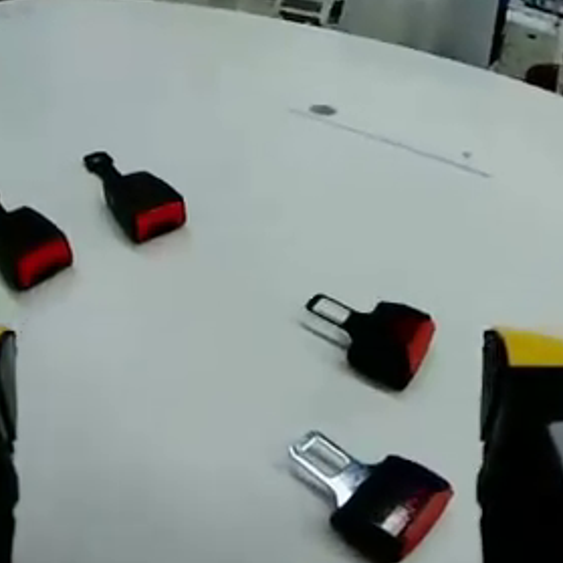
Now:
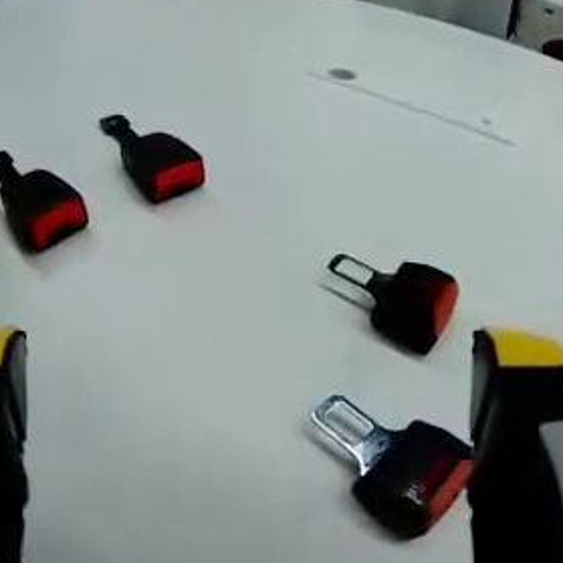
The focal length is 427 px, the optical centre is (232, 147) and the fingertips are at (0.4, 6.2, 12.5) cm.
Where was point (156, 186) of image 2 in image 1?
[138, 226]
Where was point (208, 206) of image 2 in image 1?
[190, 246]
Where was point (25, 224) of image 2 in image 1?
[11, 262]
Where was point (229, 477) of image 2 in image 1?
[210, 508]
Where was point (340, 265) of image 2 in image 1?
[317, 304]
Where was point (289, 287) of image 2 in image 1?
[266, 328]
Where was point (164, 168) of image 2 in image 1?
[146, 208]
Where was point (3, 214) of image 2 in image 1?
out of view
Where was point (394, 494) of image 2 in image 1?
[370, 524]
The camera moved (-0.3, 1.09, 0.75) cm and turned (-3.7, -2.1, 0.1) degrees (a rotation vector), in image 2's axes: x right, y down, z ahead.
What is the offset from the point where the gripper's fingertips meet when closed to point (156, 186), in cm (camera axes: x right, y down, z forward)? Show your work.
In image 1: (138, 226)
Lens distortion: too large to triangulate
Estimated depth ~ 32.2 cm
Right of the camera = (x - centre x) * depth / focal length = (156 - 232) * 32.2 / 427 = -5.7 cm
Down from the camera = (y - centre y) * depth / focal length = (186 - 147) * 32.2 / 427 = 2.9 cm
From the fingertips = (right, down, depth) - fingertips = (-5.7, 2.9, 32.2) - (0.4, 6.2, 12.5) = (-6.1, -3.3, 19.7) cm
Between the fingers? no
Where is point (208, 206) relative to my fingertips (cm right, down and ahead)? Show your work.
In image 1: (190, 246)
Lens distortion: too large to triangulate
Estimated depth ~ 33.2 cm
Right of the camera = (x - centre x) * depth / focal length = (208 - 232) * 33.2 / 427 = -1.9 cm
Down from the camera = (y - centre y) * depth / focal length = (206 - 147) * 33.2 / 427 = 4.6 cm
From the fingertips = (right, down, depth) - fingertips = (-1.9, 4.6, 33.2) - (0.4, 6.2, 12.5) = (-2.3, -1.6, 20.7) cm
Between the fingers? no
